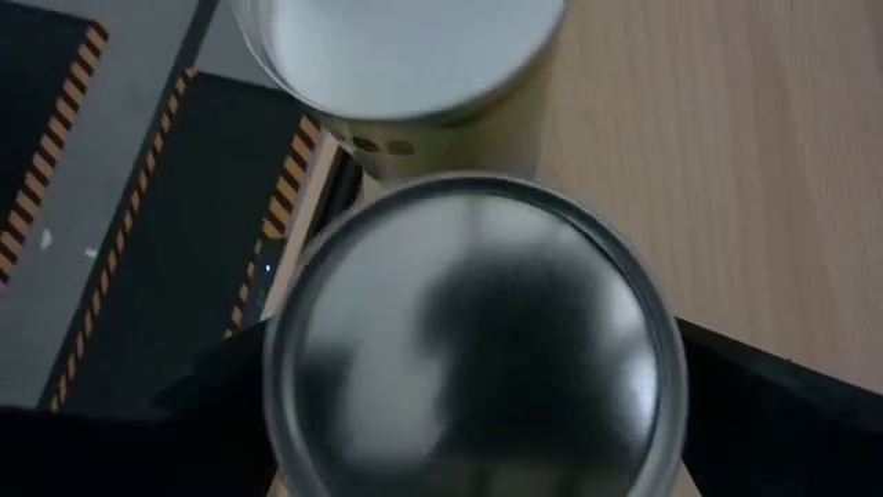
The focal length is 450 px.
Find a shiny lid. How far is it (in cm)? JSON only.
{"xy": [473, 359], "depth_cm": 7.0}
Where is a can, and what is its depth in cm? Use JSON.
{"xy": [418, 75], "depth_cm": 7.9}
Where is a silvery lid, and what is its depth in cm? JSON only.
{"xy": [378, 60], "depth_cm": 8.1}
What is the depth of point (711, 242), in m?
0.158
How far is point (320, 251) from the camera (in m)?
0.076
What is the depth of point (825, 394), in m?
0.065
